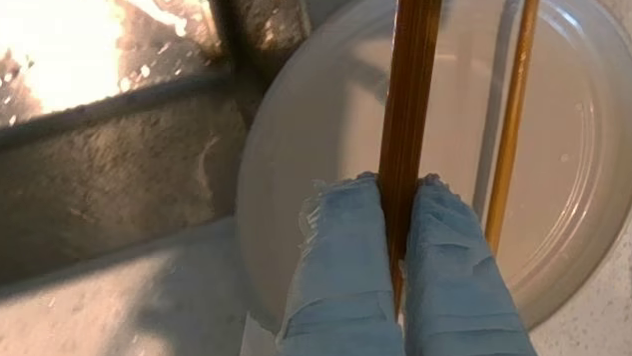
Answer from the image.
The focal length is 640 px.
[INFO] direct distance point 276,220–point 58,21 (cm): 25
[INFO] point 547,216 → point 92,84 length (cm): 32
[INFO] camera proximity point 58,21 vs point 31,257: point 31,257
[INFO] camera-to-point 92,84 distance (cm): 46
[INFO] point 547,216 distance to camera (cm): 34
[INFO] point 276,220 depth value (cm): 30
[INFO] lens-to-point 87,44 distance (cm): 46
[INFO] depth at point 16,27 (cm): 45
